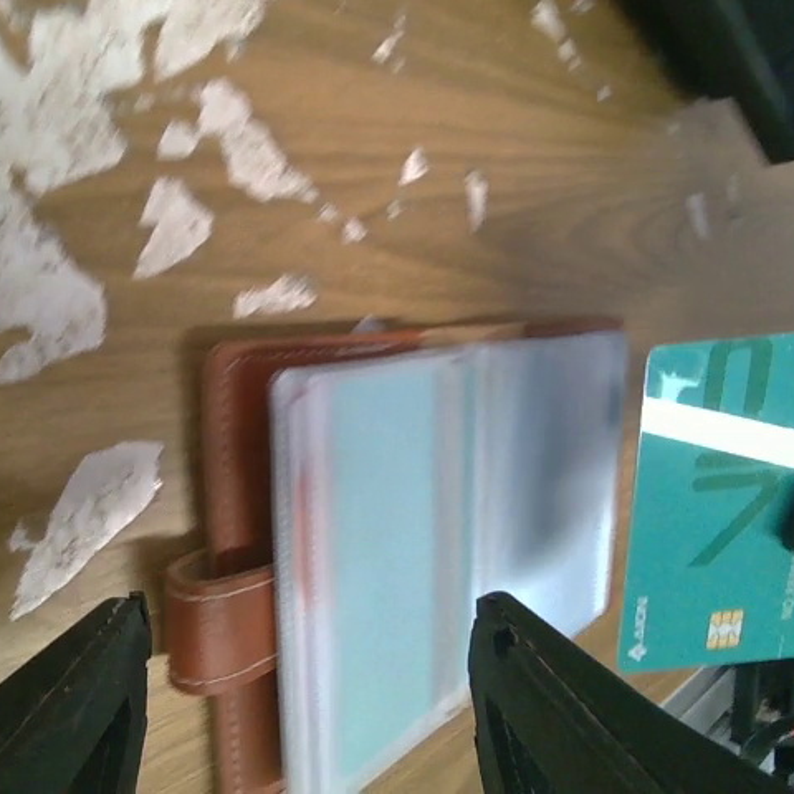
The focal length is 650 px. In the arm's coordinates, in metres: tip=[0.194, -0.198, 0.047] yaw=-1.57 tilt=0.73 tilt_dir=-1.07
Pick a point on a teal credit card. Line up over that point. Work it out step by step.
Teal credit card: at (738, 414)
Going straight down, the gripper lands at: (202, 574)
Offset right in the picture ≈ 0.104 m
Offset up in the picture ≈ 0.025 m
Picture right, in the arm's axes = (cos(yaw), sin(yaw)) = (cos(-1.57), sin(-1.57)) = (0.001, -1.000)
Picture up, in the arm's axes = (-sin(yaw), cos(yaw)) = (1.000, 0.001)
Move = offset right × picture right + offset up × picture up = 0.104 × (0.001, -1.000) + 0.025 × (1.000, 0.001) = (0.025, -0.104) m
New position = tip + move = (0.194, -0.198) + (0.025, -0.104) = (0.219, -0.302) m
Length of the move = √(0.025² + (-0.104)²) = 0.107 m
Already lined up (within 0.02 m)? 0.107 ≥ 0.02, so no
